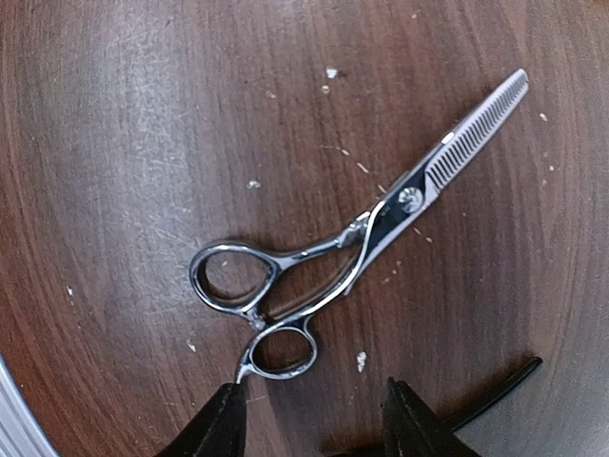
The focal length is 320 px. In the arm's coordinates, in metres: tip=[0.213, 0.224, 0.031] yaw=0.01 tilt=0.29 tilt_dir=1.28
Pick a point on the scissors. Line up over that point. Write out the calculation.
Scissors: at (375, 228)
Spot straight below the gripper: (309, 366)
Offset right in the picture ≈ 0.024 m
Offset up in the picture ≈ 0.052 m
Picture right, in the arm's axes = (cos(yaw), sin(yaw)) = (cos(0.01), sin(0.01)) = (1.000, 0.010)
Picture up, in the arm's axes = (-sin(yaw), cos(yaw)) = (-0.010, 1.000)
Move = offset right × picture right + offset up × picture up = 0.024 × (1.000, 0.010) + 0.052 × (-0.010, 1.000) = (0.023, 0.052) m
New position = tip + move = (0.213, 0.224) + (0.023, 0.052) = (0.236, 0.276) m
Length of the move = √(0.023² + 0.052²) = 0.057 m
Already lined up (within 0.02 m)? 0.057 ≥ 0.02, so no
